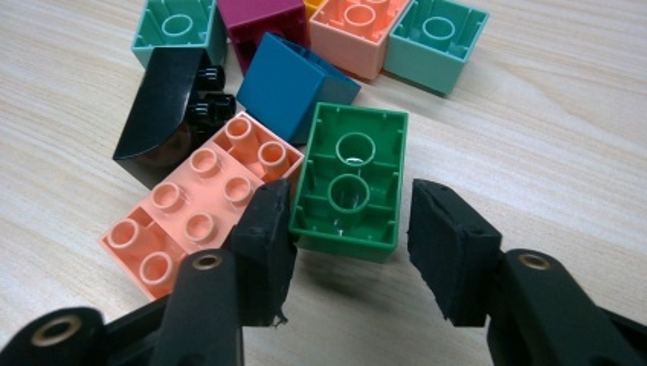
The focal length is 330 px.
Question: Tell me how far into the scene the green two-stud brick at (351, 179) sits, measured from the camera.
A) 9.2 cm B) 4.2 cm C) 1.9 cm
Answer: A

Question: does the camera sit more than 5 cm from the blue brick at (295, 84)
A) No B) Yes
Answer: B

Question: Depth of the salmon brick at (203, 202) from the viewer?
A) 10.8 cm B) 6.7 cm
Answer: A

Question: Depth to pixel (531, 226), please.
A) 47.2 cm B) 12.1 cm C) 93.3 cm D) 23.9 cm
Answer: B

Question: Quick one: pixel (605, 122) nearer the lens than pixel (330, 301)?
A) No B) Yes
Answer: A

